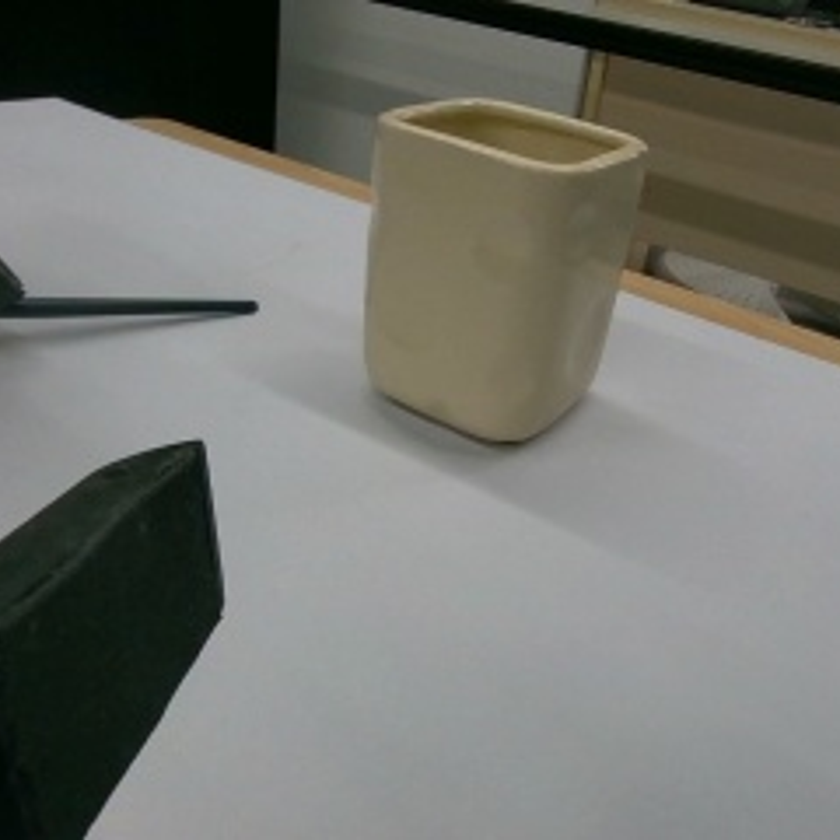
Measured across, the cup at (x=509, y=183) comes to 9.1 cm.
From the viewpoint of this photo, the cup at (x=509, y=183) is 23.3 cm away.
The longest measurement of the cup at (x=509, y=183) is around 12.9 cm.
